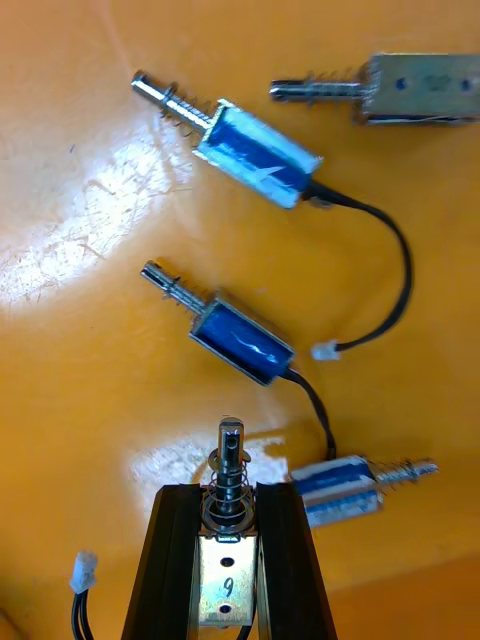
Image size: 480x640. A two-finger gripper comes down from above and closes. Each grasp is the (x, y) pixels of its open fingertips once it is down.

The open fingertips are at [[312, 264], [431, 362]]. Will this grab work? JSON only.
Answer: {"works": true}

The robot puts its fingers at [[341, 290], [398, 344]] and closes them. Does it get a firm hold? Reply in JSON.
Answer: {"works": true}

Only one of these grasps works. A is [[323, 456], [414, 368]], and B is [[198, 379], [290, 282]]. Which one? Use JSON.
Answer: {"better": "B", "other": "slips"}

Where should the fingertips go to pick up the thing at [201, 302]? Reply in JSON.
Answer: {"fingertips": [[217, 386], [303, 302]]}

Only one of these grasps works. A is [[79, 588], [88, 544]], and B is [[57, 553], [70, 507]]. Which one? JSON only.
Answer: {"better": "A", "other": "misses"}

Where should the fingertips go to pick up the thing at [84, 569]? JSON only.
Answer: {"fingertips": [[83, 523], [87, 607]]}

